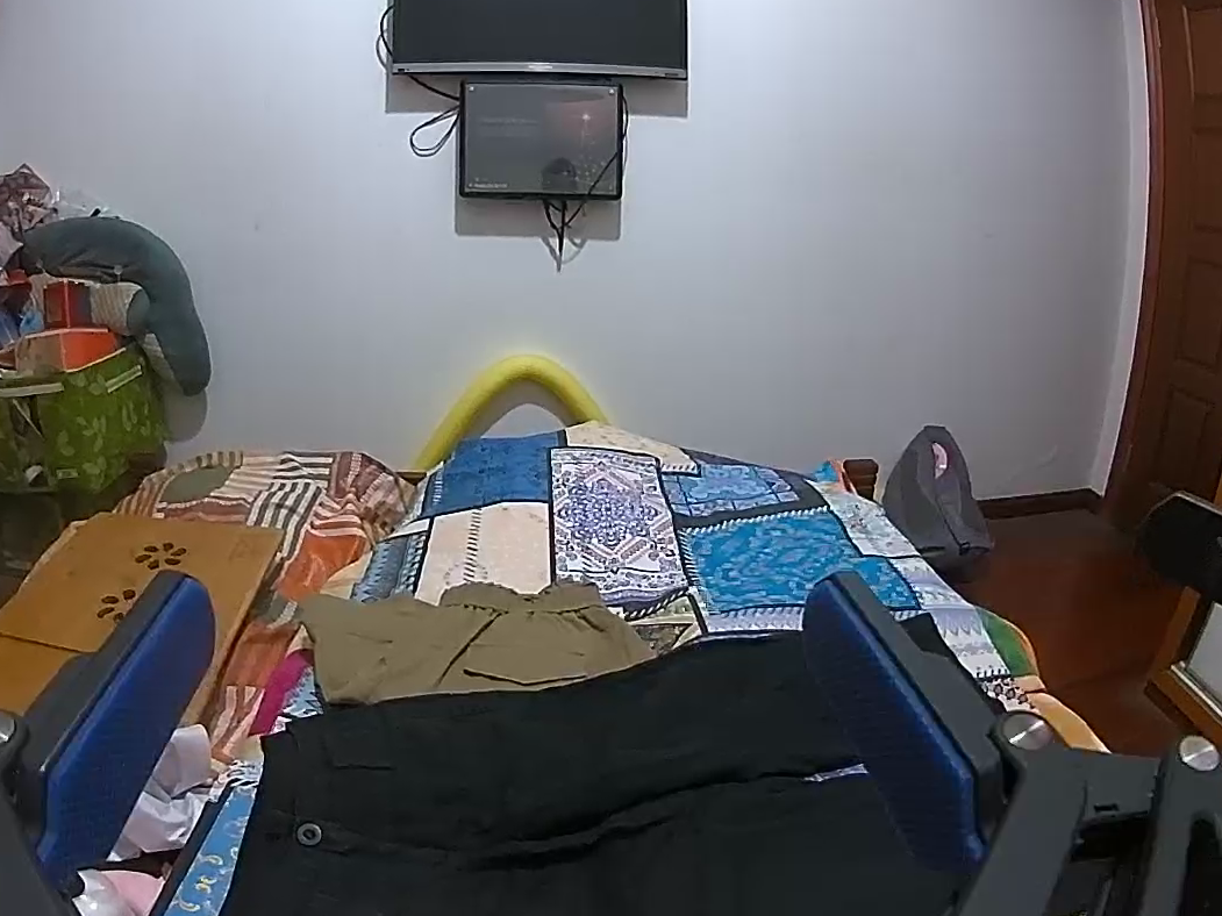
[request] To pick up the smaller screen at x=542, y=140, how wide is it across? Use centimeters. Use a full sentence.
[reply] The estimated width of the smaller screen at x=542, y=140 is 38.8 cm.
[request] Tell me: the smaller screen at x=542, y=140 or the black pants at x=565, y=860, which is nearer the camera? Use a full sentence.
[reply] The smaller screen at x=542, y=140 and the black pants at x=565, y=860 differ in depth, and the closer of them is the black pants.
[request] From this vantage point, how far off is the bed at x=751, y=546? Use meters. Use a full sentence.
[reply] In this image, the depth of the bed at x=751, y=546 is roughly 0.873 m.
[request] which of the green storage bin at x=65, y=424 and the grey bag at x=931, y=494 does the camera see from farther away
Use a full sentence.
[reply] Of the two, the green storage bin at x=65, y=424 and the grey bag at x=931, y=494, the farther is the grey bag.
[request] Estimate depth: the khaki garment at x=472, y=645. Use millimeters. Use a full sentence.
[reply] From the viewpoint of this photo, the khaki garment at x=472, y=645 is 680 mm away.
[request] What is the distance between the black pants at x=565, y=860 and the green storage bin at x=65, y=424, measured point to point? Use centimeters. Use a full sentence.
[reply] As the crow flies, the black pants at x=565, y=860 to the green storage bin at x=65, y=424 is 150.6 cm.
